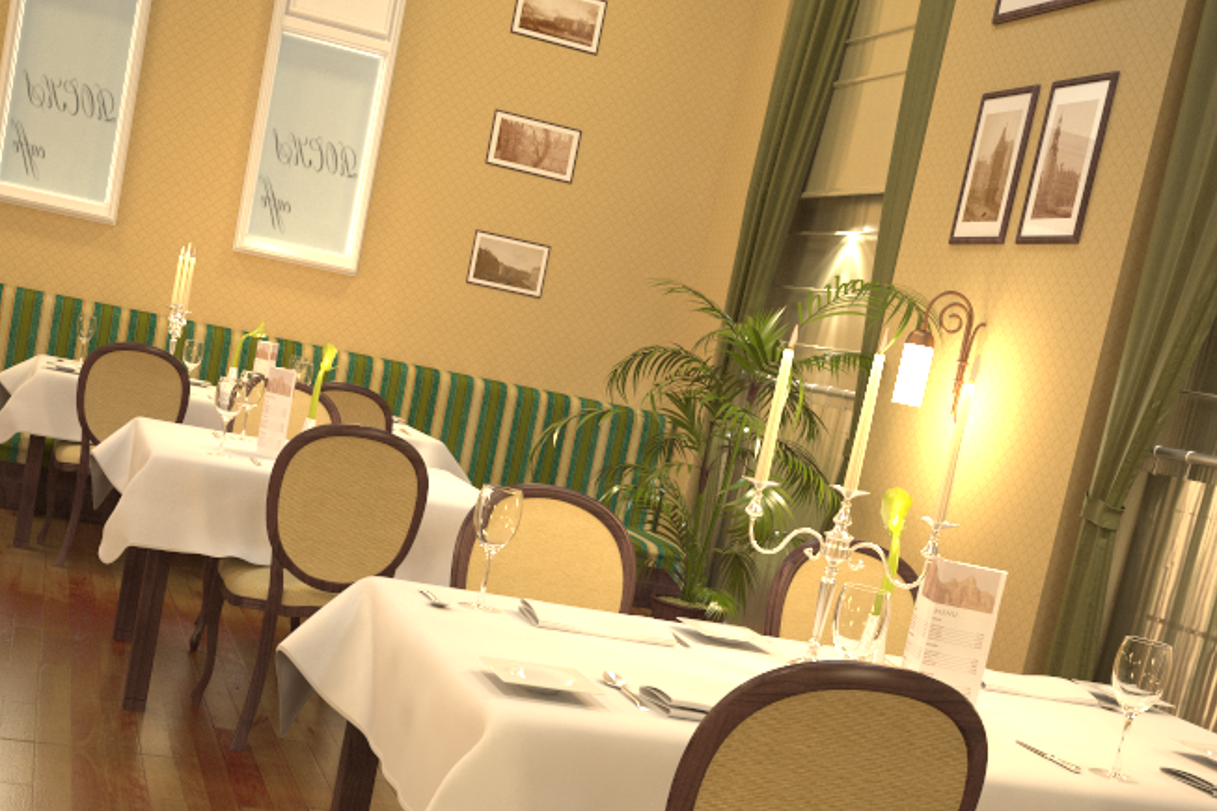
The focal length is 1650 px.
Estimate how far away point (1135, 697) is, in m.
2.65
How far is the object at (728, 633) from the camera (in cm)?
328.5
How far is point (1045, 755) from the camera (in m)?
2.75
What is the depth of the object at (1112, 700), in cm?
356.6
